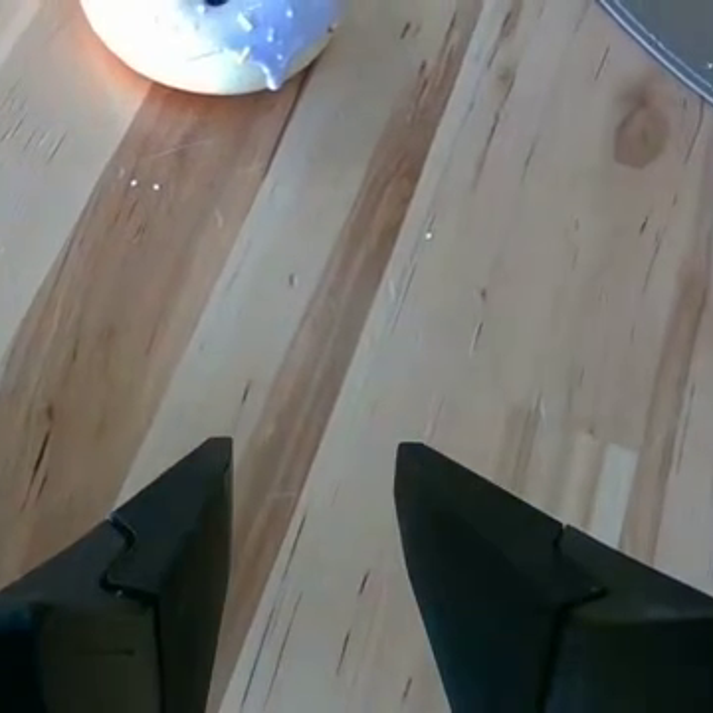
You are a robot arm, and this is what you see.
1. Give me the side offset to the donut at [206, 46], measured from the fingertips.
Left by 29 mm.
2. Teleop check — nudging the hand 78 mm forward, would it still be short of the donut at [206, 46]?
Yes.
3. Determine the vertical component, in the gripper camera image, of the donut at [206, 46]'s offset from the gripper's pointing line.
Up by 78 mm.
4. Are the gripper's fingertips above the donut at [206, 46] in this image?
No.
